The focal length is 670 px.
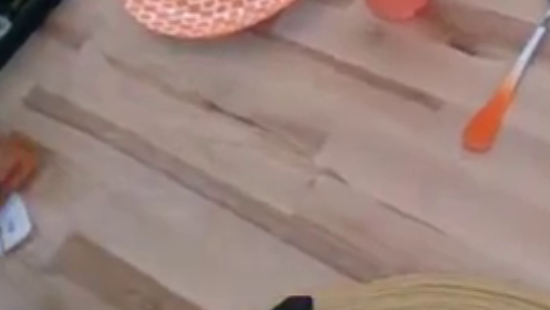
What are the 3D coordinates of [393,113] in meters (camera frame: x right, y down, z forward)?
(0.089, -0.031, 0.500)

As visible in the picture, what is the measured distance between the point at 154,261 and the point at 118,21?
0.256 metres

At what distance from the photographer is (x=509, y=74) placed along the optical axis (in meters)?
0.478

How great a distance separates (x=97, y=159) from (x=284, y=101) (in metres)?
0.162

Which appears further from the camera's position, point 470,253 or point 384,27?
point 384,27

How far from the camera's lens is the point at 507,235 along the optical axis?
420mm

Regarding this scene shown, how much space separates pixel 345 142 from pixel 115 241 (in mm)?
190

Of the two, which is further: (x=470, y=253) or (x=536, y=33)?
(x=536, y=33)

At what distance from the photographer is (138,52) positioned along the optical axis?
0.632m

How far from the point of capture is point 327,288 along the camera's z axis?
44.8 cm

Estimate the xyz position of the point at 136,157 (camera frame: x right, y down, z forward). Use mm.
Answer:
(-108, 3, 570)

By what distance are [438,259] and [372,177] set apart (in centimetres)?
8.1

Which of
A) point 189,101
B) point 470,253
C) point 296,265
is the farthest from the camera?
point 189,101

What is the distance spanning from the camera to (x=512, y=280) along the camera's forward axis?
0.403 metres

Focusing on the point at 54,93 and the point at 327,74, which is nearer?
the point at 327,74

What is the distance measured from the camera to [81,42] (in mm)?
665

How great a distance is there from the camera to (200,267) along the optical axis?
0.494 m

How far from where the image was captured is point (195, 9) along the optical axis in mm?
617

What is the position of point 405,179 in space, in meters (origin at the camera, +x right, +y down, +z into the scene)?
(0.092, 0.017, 0.469)

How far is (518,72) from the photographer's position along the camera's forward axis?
0.476 metres

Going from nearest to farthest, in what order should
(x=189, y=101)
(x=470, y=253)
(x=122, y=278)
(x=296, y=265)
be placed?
1. (x=470, y=253)
2. (x=296, y=265)
3. (x=122, y=278)
4. (x=189, y=101)

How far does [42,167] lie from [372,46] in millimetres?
292

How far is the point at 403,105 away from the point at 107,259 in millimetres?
250
